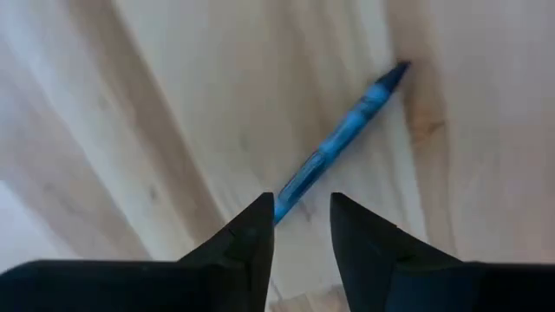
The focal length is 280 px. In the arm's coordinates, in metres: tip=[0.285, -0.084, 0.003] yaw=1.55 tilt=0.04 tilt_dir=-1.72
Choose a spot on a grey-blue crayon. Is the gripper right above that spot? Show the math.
Grey-blue crayon: at (378, 94)
Where the gripper would land: (304, 194)
Offset right in the image ≈ 0.027 m
Offset up in the image ≈ 0.043 m
Image right, in the arm's axes = (cos(yaw), sin(yaw)) = (cos(1.55), sin(1.55)) = (0.021, 1.000)
Image up, in the arm's axes = (-sin(yaw), cos(yaw)) = (-1.000, 0.021)
Move = offset right * image right + offset up * image up = 0.027 * (0.021, 1.000) + 0.043 * (-1.000, 0.021) = (-0.042, 0.028) m
New position = tip + move = (0.285, -0.084) + (-0.042, 0.028) = (0.243, -0.056) m
Length of the move = sqrt((-0.042)^2 + 0.028^2) = 0.050 m
Lined up (within 0.02 m)? 0.050 >= 0.02, so no
